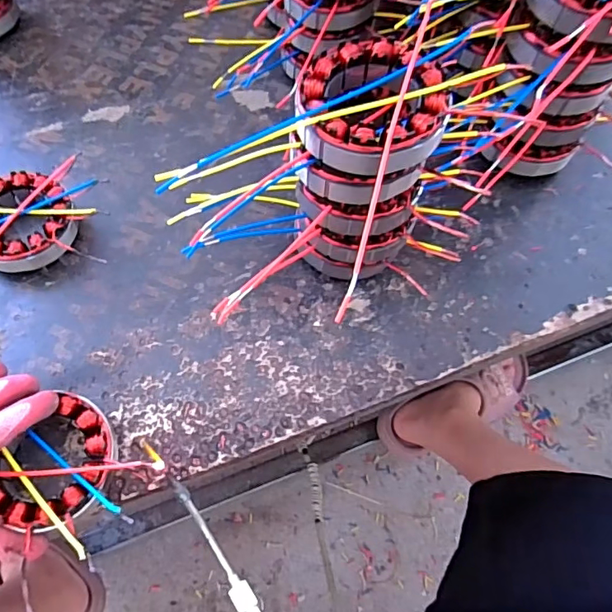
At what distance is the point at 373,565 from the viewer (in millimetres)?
824

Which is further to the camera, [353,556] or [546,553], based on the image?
[353,556]

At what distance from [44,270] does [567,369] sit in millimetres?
933

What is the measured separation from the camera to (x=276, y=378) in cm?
37.4

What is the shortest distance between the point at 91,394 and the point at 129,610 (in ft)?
1.96

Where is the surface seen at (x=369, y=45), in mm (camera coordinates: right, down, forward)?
(37, -159, 311)

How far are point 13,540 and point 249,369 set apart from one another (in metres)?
0.19

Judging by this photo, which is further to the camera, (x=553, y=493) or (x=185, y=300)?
(x=553, y=493)

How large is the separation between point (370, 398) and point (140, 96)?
374mm

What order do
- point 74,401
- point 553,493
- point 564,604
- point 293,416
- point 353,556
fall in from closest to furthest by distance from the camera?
point 74,401, point 293,416, point 564,604, point 553,493, point 353,556

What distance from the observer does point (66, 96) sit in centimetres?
48.5

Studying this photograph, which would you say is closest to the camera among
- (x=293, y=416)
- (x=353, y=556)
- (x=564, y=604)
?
(x=293, y=416)

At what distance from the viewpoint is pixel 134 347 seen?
374 millimetres

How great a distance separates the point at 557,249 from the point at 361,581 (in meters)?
0.62

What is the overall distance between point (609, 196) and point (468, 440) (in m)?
0.31

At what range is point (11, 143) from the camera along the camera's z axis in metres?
0.45

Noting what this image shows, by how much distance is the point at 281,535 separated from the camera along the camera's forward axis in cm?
82.8

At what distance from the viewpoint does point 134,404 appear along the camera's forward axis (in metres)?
0.35

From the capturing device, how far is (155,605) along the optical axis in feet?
2.54

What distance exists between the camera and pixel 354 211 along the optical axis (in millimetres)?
337

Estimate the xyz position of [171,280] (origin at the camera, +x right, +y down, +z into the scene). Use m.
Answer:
(-0.112, -0.021, 0.403)

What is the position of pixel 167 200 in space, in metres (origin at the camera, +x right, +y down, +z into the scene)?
(-0.125, -0.094, 0.436)

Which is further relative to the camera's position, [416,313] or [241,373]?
[416,313]
